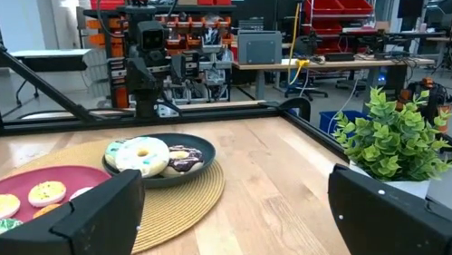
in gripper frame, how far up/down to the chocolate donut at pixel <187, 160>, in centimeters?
down 16.8
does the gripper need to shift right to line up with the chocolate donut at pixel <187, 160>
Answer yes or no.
no
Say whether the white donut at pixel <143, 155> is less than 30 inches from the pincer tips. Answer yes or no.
yes
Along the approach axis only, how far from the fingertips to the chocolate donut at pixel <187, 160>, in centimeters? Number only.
33.9
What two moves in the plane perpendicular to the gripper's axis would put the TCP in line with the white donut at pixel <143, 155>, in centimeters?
left 11.5, then down 15.5
